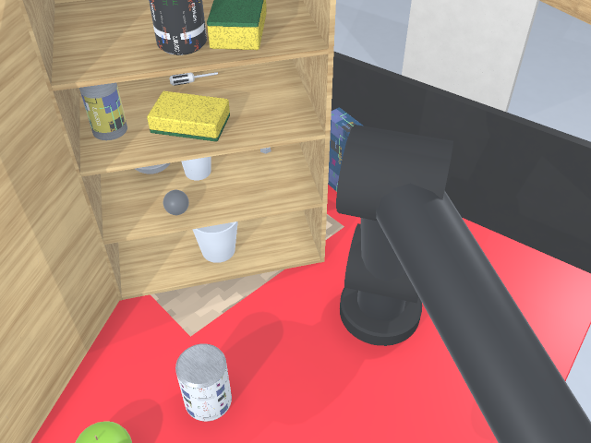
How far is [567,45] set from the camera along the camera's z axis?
3.325m

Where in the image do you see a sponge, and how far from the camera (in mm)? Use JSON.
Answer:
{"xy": [188, 115], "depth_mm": 961}

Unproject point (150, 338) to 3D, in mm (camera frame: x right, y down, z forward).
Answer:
(-248, 200, 1083)

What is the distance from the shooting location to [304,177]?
3.714 ft

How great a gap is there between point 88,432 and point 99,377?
0.151 metres

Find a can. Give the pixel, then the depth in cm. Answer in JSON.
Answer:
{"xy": [204, 381], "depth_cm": 90.2}

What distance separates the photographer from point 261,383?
1022 millimetres

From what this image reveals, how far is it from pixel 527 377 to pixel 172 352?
64.9 centimetres

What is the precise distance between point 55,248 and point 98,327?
22.4 centimetres

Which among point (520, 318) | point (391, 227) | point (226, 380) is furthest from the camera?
point (226, 380)

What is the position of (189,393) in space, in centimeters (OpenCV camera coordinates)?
(-15.4, 25.0, 91.7)

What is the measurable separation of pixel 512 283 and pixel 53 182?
80.7cm

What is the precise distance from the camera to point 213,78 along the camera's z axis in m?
1.087

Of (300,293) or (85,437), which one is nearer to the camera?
(85,437)

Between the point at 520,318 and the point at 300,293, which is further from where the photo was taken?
the point at 300,293

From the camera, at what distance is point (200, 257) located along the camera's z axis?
1.198 m

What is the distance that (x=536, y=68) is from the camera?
3.174 meters

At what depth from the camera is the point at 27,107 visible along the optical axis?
2.560 ft

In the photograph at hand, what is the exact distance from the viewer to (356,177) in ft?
2.313
